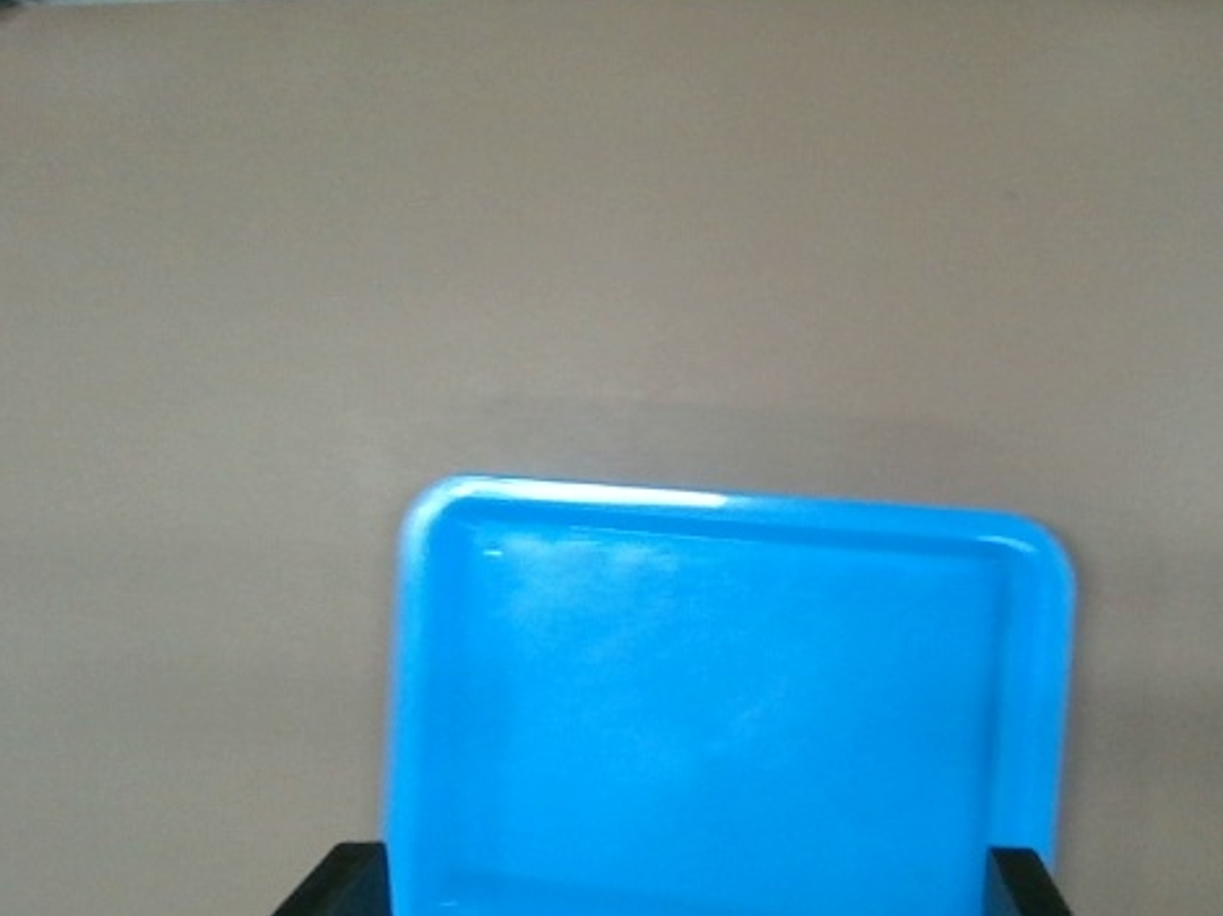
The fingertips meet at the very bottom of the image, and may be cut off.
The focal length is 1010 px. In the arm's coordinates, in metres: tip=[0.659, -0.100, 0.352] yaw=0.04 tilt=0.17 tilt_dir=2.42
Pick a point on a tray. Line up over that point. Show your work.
Tray: at (714, 716)
Where the gripper would land: (817, 660)
Gap right in the picture: about -0.053 m
Gap up in the picture: about -0.029 m
Picture right, in the arm's axes = (cos(yaw), sin(yaw)) = (cos(0.04), sin(0.04)) = (0.999, 0.040)
Picture up, in the arm's axes = (-sin(yaw), cos(yaw)) = (-0.040, 0.999)
Move = gap right * picture right + gap up * picture up = -0.053 * (0.999, 0.040) + (-0.029) * (-0.040, 0.999) = (-0.052, -0.031) m
New position = tip + move = (0.659, -0.100) + (-0.052, -0.031) = (0.607, -0.131) m
Length of the move = sqrt((-0.052)^2 + (-0.031)^2) = 0.061 m
Already lined up (within 0.02 m)? 0.061 >= 0.02, so no
